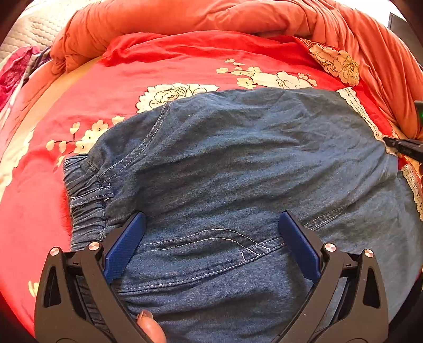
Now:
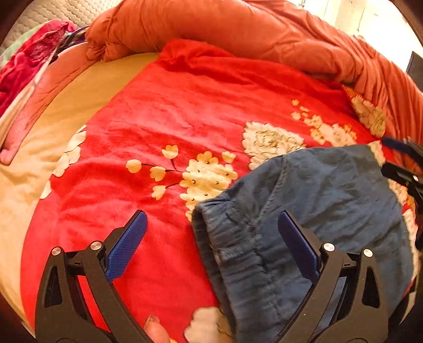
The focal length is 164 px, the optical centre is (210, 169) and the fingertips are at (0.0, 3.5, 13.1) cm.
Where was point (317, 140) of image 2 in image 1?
[245, 86]
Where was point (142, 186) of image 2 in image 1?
[54, 159]
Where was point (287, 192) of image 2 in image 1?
[158, 139]
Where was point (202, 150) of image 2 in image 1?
[97, 120]
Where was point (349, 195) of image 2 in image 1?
[290, 138]
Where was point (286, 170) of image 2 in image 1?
[164, 116]
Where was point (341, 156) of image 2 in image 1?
[274, 95]
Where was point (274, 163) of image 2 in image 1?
[153, 112]
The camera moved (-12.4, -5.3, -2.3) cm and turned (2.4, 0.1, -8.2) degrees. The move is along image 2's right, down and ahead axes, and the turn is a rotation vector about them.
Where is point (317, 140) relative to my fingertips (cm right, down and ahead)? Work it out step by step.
Match in image 1: (245, 86)
Lens distortion: too large to triangulate
Estimated depth ≈ 24.7 cm
Right of the camera ≈ 19.4 cm
Down from the camera ≈ -5.3 cm
Offset = (right, down, depth) − fingertips = (19.4, -5.3, 24.7) − (0.0, 3.5, 13.1) = (19.4, -8.8, 11.6) cm
Would closing now pinch that exact spot? no
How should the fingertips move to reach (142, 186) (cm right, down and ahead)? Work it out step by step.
Match in image 1: (54, 159)
Lens distortion: too large to triangulate
Estimated depth ≈ 15.3 cm
Right of the camera ≈ -6.8 cm
Down from the camera ≈ 1.7 cm
Offset = (right, down, depth) − fingertips = (-6.8, 1.7, 15.3) − (0.0, 3.5, 13.1) = (-6.8, -1.8, 2.2) cm
Would closing now pinch that exact spot? no
